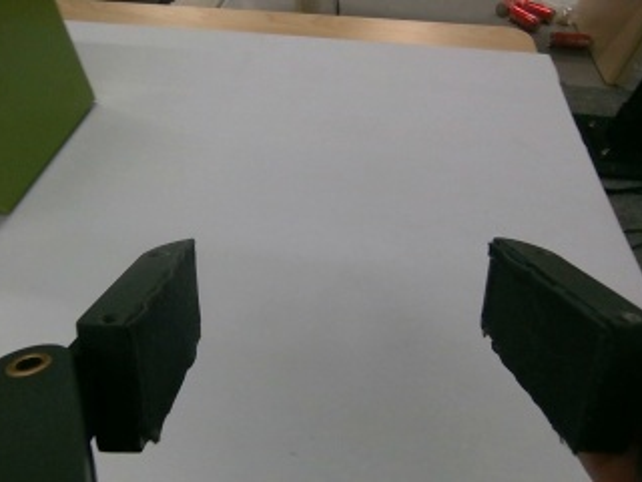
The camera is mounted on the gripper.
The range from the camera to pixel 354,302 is 22 centimeters.
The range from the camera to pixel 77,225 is 25 centimeters.
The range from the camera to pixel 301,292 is 22 centimeters.
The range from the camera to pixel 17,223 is 25 centimeters.
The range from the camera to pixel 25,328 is 21 centimeters.
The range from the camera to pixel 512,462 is 18 centimeters.
